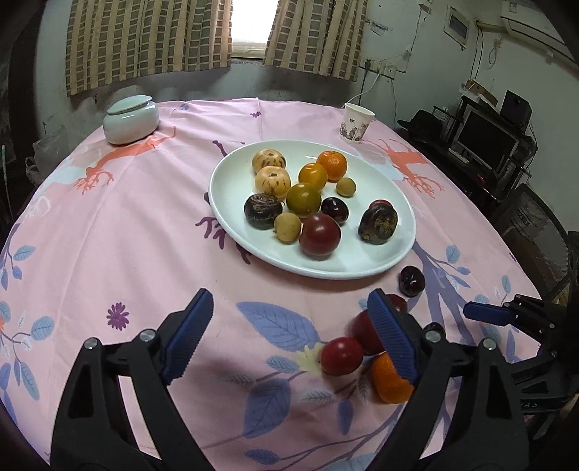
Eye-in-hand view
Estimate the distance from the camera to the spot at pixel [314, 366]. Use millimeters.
145 mm from the camera.
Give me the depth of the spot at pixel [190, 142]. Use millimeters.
Looks like 361 mm.
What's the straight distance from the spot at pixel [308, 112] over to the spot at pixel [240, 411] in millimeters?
About 648 mm apart.
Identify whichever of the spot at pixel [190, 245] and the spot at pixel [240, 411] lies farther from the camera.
The more distant is the spot at pixel [190, 245].
